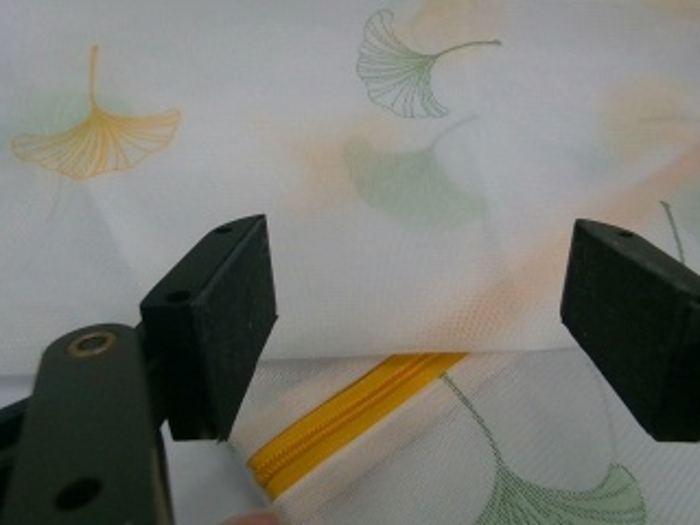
[INFO] depth to the cloth at [394, 197] (centimetres): 16
[INFO] depth to the orange zip at [362, 412] (centimetres): 12
[INFO] depth to the spot at [661, 480] (centimetres): 11
[INFO] depth to the spot at [394, 423] (centimetres): 12
